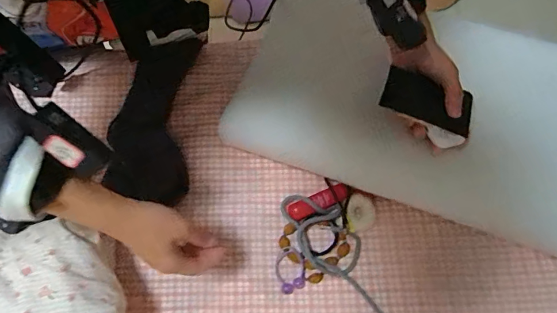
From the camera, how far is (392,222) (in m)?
0.567

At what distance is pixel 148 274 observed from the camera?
1.811ft

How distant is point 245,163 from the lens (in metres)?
0.601

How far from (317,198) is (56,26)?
1.409ft

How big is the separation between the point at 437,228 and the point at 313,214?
16.9 centimetres

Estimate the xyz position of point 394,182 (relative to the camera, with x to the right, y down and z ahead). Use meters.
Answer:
(0.167, 0.037, 0.584)

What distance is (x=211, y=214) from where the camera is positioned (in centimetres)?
57.4

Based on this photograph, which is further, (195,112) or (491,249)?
(195,112)

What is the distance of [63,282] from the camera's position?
0.435 m

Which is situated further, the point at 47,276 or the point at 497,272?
the point at 497,272

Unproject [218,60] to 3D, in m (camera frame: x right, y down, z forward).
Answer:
(-0.096, -0.155, 0.651)

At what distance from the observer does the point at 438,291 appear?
53.2cm

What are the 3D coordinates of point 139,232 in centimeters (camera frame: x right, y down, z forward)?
(-13.3, 7.3, 38.8)

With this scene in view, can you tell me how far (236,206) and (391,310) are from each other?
250mm

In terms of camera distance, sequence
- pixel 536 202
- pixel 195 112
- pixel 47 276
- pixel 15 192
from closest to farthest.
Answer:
pixel 15 192 < pixel 47 276 < pixel 536 202 < pixel 195 112

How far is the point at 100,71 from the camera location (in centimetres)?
63.5

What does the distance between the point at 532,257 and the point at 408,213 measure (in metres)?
0.167

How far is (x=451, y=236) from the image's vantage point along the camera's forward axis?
1.800 ft

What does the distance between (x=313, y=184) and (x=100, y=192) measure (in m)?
0.303

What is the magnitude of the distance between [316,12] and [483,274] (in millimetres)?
436

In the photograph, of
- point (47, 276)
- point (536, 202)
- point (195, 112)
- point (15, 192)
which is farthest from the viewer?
point (195, 112)

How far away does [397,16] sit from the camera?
41.5cm

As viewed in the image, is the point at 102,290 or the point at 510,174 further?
the point at 510,174
